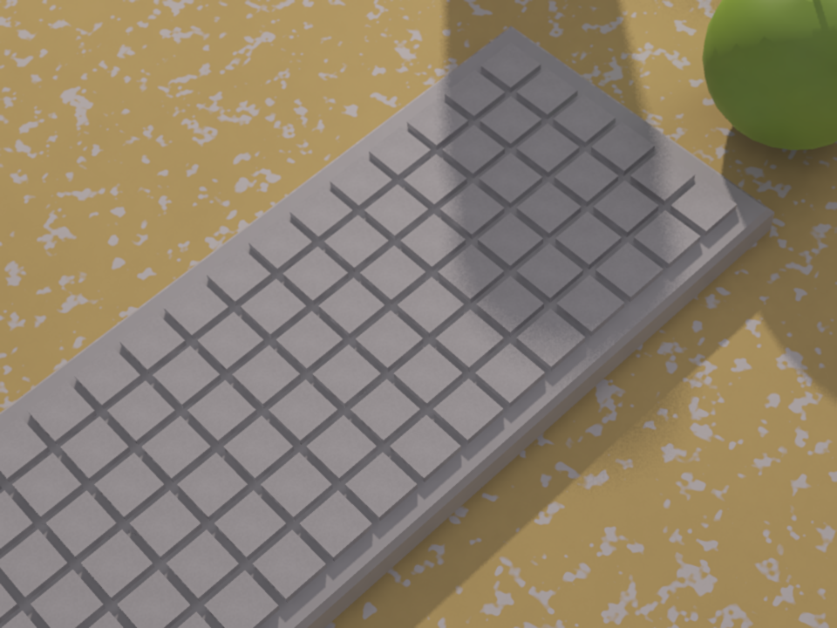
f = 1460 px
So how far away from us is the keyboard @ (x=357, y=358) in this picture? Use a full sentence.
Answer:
Looking through the camera, the keyboard @ (x=357, y=358) is about 483 mm away.
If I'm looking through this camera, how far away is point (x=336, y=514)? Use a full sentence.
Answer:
By my estimate, point (x=336, y=514) is 453 mm from the camera.
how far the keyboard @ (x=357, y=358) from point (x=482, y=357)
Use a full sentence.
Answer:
Point (x=482, y=357) lies at a distance from the keyboard @ (x=357, y=358) of about 41 mm.
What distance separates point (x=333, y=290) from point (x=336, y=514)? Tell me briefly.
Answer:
Straight-line distance, point (x=333, y=290) to point (x=336, y=514): 86 mm.
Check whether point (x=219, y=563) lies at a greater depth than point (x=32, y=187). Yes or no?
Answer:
No
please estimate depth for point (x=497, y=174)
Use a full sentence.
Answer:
The distance from the camera to point (x=497, y=174) is 521 mm.
